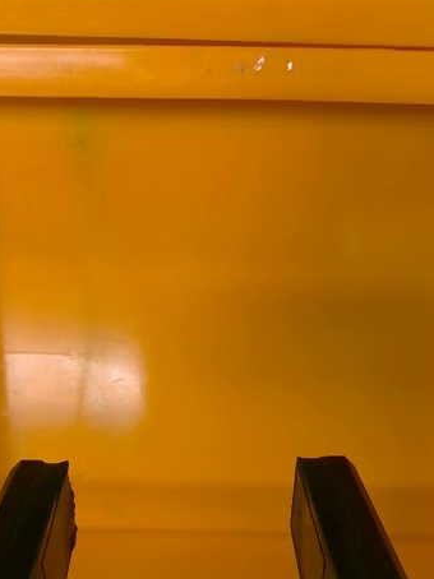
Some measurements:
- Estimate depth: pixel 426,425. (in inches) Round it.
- 12 inches
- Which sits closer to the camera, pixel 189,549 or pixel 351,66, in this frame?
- pixel 351,66
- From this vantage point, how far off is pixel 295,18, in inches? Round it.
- 5 inches
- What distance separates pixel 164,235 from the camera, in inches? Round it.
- 9 inches
